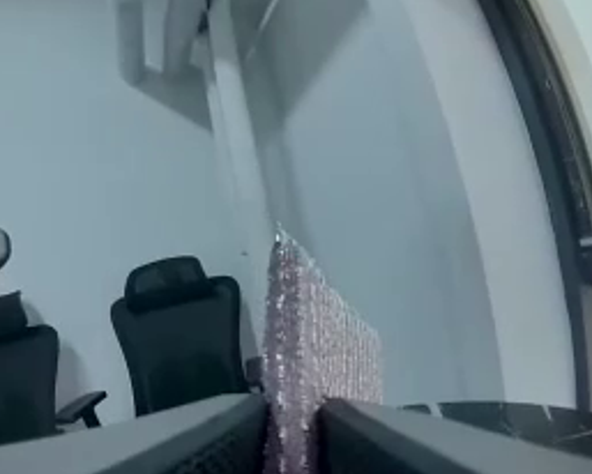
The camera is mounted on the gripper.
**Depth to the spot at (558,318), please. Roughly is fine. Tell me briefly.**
Looks like 60 cm.

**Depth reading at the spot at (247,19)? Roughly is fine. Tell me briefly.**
It's about 126 cm away.

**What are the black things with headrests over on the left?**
They are office chairs.

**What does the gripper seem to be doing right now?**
It seems to be holding up an item pinched between its two jaws.

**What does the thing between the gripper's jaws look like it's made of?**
It looks like a textured fabric with shiny, glittery threads.

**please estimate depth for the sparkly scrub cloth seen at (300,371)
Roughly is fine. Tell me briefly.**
Close to 11 cm.

